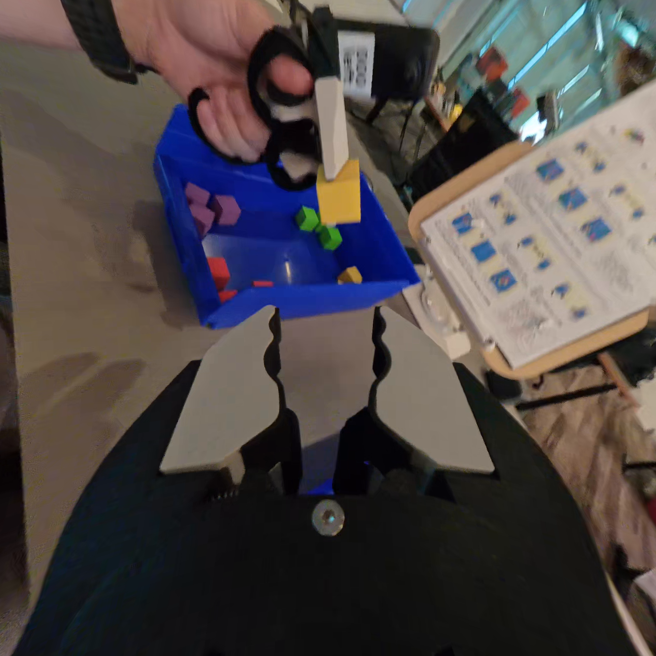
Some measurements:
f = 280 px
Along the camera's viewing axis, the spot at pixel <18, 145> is 0.3 m out.
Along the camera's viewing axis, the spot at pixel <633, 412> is 4.7 m out.
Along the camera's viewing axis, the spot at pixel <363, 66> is 0.2 m out.
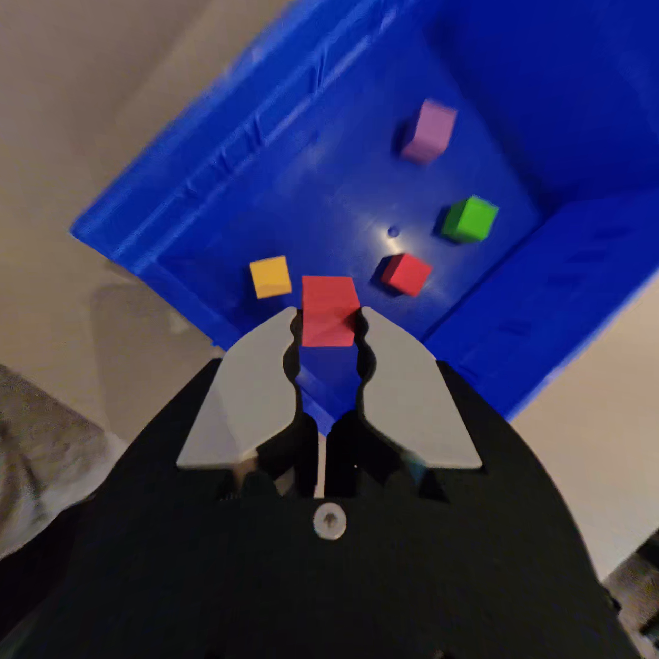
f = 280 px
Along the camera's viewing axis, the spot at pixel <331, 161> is 0.2 m out.
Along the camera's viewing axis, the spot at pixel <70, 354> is 0.2 m out.
